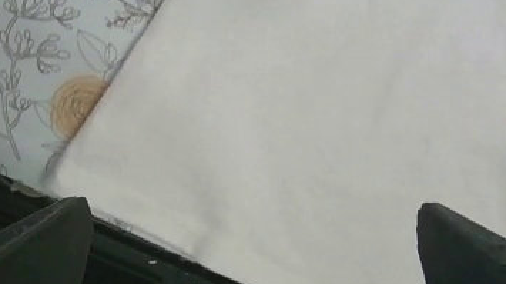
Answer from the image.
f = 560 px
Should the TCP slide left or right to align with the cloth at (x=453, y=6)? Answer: Right, I think.
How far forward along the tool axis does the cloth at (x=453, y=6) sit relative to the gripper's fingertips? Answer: Around 210 millimetres forward.
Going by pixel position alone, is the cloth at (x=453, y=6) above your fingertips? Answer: Yes.
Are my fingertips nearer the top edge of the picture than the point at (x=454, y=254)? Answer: Yes.
